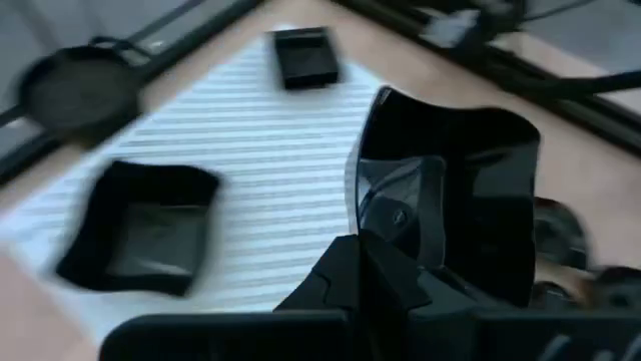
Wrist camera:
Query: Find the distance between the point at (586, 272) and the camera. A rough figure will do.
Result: 16 inches.
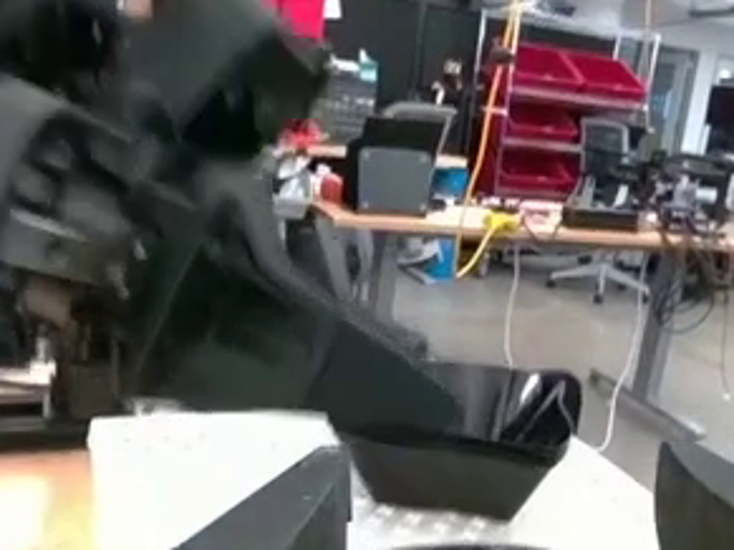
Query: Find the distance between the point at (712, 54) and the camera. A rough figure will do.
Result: 198 inches.
